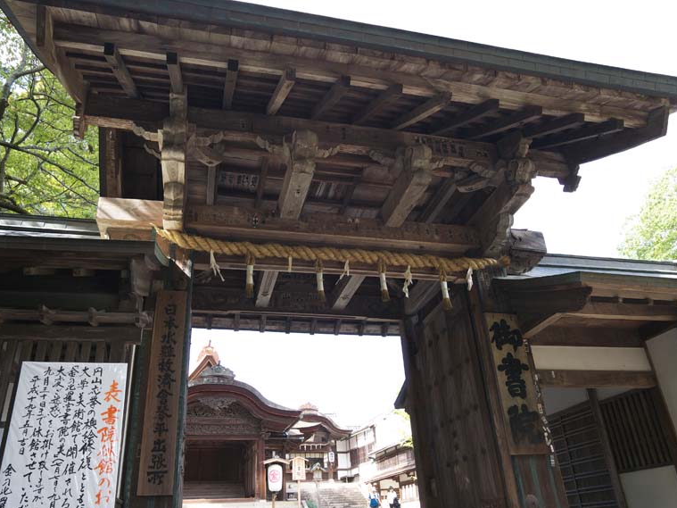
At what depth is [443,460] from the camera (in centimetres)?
771

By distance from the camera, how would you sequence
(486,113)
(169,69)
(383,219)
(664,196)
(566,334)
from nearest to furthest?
(169,69), (486,113), (383,219), (566,334), (664,196)

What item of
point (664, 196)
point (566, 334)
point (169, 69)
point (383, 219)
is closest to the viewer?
point (169, 69)

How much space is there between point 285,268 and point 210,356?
24.8 metres

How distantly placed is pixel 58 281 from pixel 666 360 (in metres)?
8.86

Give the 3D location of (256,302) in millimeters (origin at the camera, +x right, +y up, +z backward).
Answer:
(-1428, -840, -8531)

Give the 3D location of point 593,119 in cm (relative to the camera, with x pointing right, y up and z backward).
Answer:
(299, 158, -591)

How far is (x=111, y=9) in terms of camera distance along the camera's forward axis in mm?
4268

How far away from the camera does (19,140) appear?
576 inches

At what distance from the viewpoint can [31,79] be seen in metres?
14.8

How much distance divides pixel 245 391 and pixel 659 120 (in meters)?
18.6

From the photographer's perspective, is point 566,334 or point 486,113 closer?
point 486,113

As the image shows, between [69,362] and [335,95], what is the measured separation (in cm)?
378

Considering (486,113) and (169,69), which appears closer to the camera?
(169,69)

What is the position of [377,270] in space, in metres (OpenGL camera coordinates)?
(0.52, -0.23, -6.64)

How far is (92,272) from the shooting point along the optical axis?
5.18 metres

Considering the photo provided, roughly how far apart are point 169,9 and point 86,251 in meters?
2.33

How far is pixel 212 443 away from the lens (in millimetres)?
22794

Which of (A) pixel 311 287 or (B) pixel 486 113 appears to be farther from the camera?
(A) pixel 311 287

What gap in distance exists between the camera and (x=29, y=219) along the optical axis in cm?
726

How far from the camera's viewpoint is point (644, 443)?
8309mm

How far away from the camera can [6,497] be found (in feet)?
13.3

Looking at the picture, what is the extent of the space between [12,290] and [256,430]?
1837 centimetres
